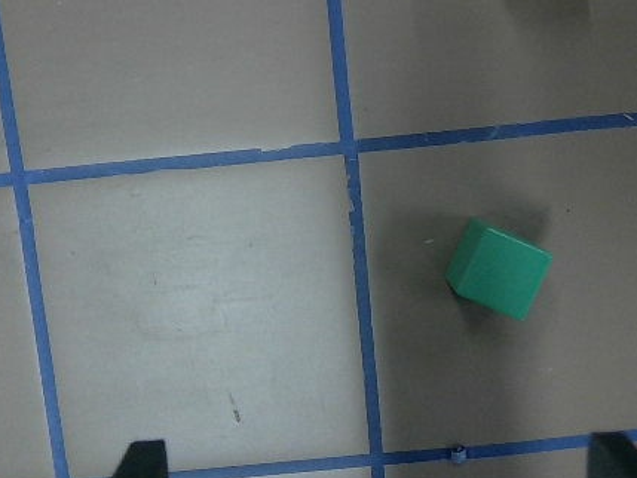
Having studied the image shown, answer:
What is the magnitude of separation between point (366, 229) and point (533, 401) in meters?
0.182

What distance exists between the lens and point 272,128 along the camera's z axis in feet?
1.596

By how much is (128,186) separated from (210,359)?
14.1cm

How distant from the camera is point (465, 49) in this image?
0.477 meters

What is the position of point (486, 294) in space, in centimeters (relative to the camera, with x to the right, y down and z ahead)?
(11.0, 3.6, 45.3)

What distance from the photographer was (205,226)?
19.64 inches

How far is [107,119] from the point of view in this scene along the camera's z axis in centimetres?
48.5

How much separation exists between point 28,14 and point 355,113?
238 mm

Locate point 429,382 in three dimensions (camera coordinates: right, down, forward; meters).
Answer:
(0.083, 0.107, 0.520)

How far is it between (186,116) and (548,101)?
25.7 cm

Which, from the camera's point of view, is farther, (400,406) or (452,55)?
(400,406)

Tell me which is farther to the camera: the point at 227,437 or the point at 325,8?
the point at 227,437

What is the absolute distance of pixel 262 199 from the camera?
1.626ft

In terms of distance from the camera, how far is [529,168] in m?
0.491

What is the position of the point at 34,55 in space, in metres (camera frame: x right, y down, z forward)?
(-0.199, -0.129, 0.477)

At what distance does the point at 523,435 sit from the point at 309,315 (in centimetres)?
18.6

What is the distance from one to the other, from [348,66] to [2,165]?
0.257m

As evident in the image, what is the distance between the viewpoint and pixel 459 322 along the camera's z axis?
0.512 meters

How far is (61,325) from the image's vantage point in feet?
1.681

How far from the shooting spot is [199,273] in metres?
0.505

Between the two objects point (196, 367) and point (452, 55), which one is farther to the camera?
point (196, 367)
